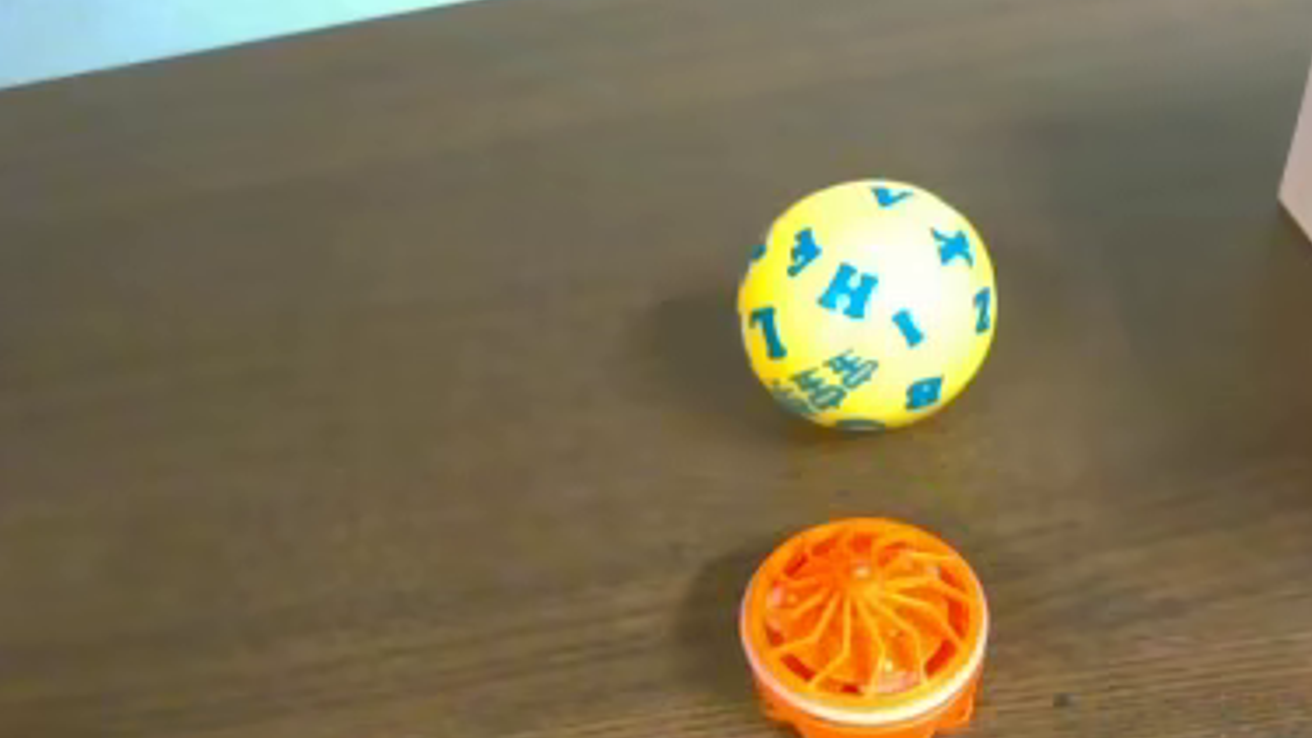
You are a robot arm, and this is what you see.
**What's the range from the camera to the toy located at (x=865, y=603)? Reply in plain English.**
24.3 centimeters, roughly.

**Estimate the yellow ball's real width, not how big it looks in the image. Reply in plain English.**
It measures about 6.3 centimeters.

**distance camera the yellow ball
Reply in plain English.**
Looks like 26.8 centimeters.

